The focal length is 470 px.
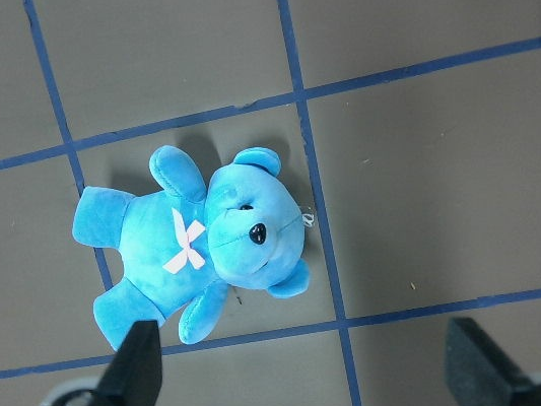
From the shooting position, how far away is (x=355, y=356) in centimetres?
47.6

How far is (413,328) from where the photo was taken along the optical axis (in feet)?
1.53

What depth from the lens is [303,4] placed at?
1.440 ft

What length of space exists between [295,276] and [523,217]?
22.2 centimetres

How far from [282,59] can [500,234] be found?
266 millimetres

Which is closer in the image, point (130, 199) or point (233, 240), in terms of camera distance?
point (233, 240)

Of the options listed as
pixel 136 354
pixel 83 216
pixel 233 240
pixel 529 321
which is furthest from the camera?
pixel 529 321

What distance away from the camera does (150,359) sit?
0.13m

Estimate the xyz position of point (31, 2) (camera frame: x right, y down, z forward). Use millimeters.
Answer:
(-234, -196, 461)

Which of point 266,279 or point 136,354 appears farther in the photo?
point 266,279

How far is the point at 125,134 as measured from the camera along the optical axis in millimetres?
468

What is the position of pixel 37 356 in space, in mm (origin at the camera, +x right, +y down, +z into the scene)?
(-257, 169, 508)

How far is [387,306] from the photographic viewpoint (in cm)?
46.7

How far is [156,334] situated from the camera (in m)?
0.14

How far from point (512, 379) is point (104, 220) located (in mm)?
382

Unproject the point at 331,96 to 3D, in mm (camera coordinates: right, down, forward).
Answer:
(57, -100, 447)

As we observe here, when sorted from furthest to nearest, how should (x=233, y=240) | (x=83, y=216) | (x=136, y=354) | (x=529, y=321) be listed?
(x=529, y=321), (x=83, y=216), (x=233, y=240), (x=136, y=354)

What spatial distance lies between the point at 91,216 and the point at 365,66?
11.34 inches

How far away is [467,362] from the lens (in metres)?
0.13

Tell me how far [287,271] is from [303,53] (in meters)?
0.20

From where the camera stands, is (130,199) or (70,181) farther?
(70,181)

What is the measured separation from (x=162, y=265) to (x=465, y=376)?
12.84 inches

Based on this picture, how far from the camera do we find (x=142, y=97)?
0.46 meters
